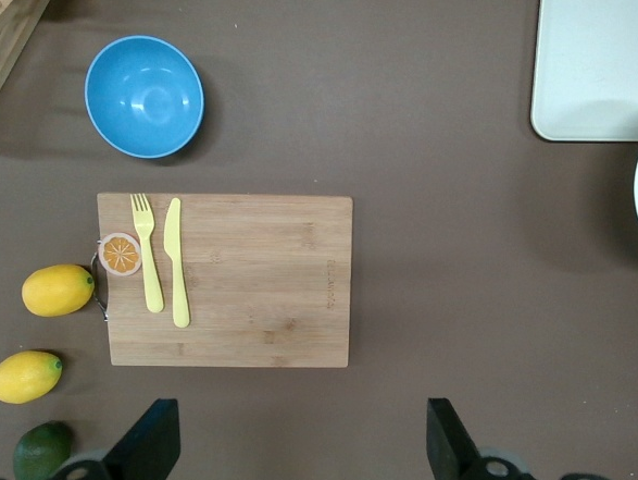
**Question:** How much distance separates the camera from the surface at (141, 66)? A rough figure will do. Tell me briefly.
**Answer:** The camera sees the surface at (141, 66) at a depth of 20 inches.

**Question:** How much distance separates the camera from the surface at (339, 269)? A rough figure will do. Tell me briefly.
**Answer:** The camera sees the surface at (339, 269) at a depth of 22 inches.

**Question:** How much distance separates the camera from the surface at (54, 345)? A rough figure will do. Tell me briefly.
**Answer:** The camera sees the surface at (54, 345) at a depth of 23 inches.

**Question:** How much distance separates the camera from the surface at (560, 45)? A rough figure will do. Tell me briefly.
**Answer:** The camera sees the surface at (560, 45) at a depth of 21 inches.

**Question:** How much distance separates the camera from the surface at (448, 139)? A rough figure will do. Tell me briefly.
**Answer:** The camera sees the surface at (448, 139) at a depth of 22 inches.

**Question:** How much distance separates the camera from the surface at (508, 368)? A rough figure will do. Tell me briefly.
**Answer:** The camera sees the surface at (508, 368) at a depth of 24 inches.

